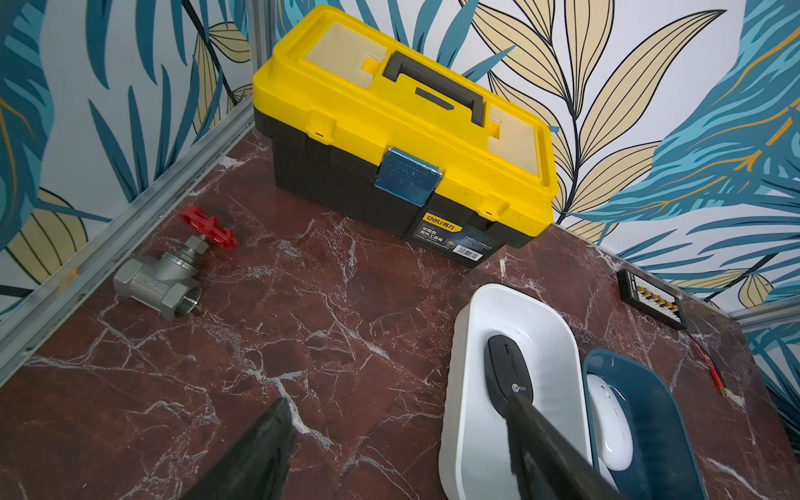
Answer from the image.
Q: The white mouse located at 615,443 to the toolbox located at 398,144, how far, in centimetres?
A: 45.6 centimetres
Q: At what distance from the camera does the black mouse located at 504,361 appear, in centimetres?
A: 37.3 centimetres
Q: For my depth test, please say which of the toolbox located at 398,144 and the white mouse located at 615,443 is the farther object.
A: the white mouse
